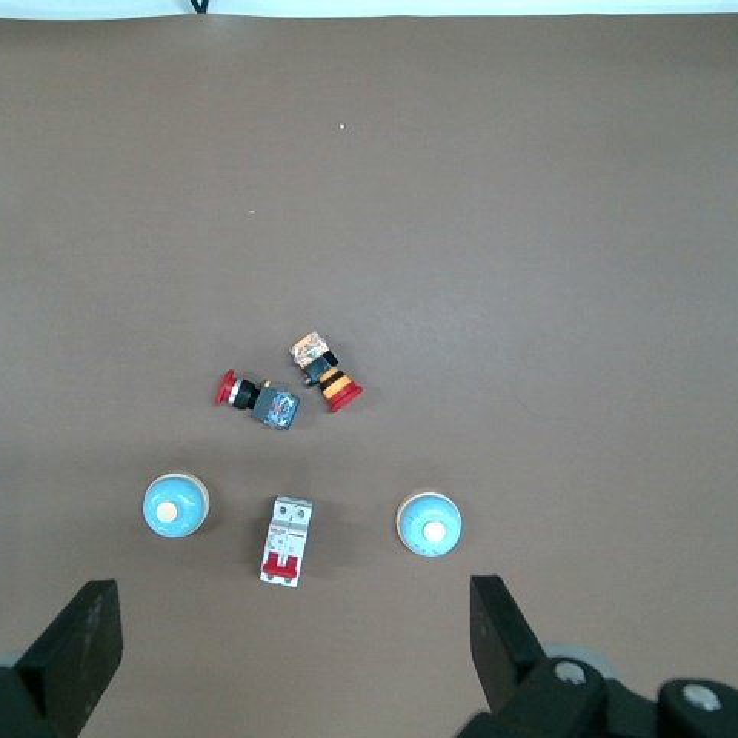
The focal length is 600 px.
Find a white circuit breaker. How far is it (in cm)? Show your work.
Location: (291, 514)
Endpoints: (266, 537), (304, 544)
Apparent span = √((304 − 266)² + (544 − 537)²) = 39 px
Real span ≈ 3.5 cm
Depth = focal length × real span ÷ apparent span = 600 × 3.5 ÷ 39 = 53.8 cm
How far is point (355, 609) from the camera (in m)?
0.606
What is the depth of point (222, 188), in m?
0.609
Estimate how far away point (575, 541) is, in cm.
60.7
